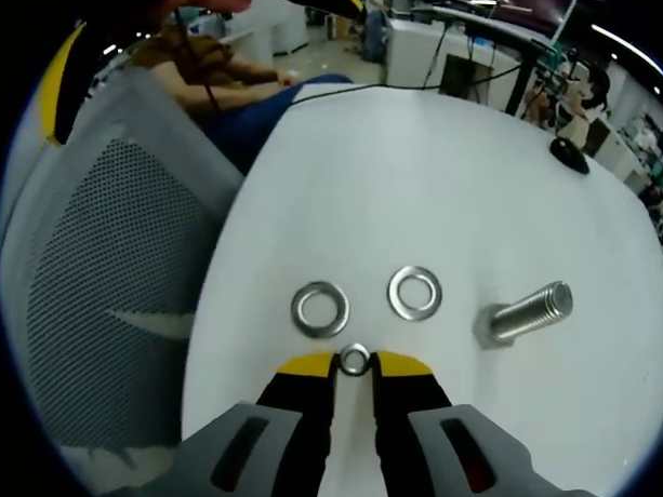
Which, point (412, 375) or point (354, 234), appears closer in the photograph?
point (412, 375)

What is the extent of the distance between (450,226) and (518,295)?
0.257 feet

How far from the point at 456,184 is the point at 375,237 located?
10.0cm

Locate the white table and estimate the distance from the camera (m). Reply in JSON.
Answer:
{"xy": [425, 151], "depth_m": 0.205}

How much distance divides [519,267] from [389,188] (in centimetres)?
12.8

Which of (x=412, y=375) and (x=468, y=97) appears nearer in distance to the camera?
(x=412, y=375)

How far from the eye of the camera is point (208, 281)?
0.499 ft

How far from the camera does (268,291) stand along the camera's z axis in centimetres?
14.6

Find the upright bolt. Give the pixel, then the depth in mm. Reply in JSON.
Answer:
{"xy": [528, 311], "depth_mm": 78}

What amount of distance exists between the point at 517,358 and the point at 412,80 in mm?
2148

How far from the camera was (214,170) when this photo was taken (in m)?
0.18

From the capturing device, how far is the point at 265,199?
18.6 cm

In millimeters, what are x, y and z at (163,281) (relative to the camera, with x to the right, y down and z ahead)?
(-144, 27, 157)

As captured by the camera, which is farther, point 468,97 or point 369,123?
point 468,97

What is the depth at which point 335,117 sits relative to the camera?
246mm

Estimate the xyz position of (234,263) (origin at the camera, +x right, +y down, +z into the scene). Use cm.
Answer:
(-7.2, 1.0, 15.8)

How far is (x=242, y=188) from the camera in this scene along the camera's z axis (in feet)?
0.64

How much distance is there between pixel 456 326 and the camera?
0.12m

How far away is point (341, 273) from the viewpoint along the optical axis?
0.486ft
